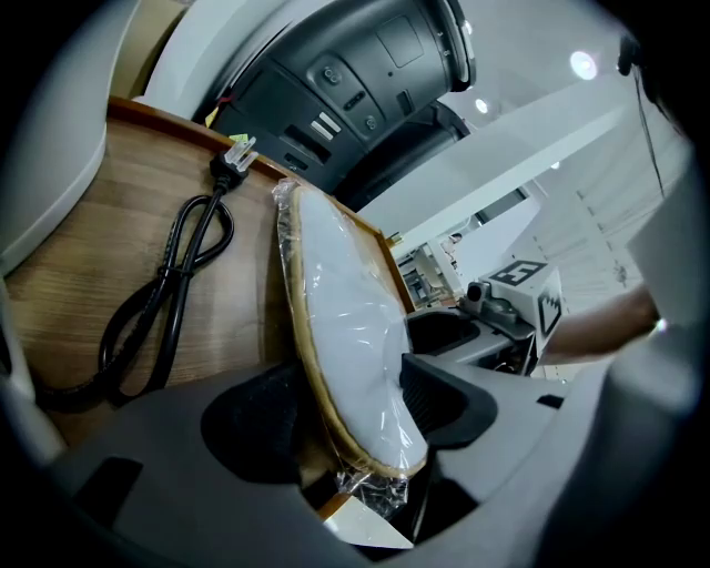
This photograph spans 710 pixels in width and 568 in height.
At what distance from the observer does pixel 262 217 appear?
13.3 centimetres

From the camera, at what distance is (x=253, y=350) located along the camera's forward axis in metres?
0.087

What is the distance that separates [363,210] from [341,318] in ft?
2.480

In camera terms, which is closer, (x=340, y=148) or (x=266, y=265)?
(x=266, y=265)

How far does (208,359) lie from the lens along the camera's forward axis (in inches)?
2.57

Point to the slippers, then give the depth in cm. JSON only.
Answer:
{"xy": [344, 321], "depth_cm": 10.0}

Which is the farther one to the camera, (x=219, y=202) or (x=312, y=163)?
(x=312, y=163)

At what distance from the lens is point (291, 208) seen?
0.388ft

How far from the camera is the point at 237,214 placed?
0.114 metres

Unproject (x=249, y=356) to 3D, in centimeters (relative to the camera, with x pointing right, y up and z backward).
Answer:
(-6.1, -4.5, -8.4)

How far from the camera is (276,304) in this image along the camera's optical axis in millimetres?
114

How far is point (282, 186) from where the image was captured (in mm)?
151

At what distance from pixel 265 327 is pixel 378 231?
12.00 inches

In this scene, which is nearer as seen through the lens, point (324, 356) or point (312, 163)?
point (324, 356)

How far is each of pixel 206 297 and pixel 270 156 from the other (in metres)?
0.628

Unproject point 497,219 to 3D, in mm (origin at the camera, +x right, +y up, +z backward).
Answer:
(4413, 1846, -3997)

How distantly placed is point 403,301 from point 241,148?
1.024 ft

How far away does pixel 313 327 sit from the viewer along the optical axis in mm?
88

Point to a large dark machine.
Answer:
(344, 78)
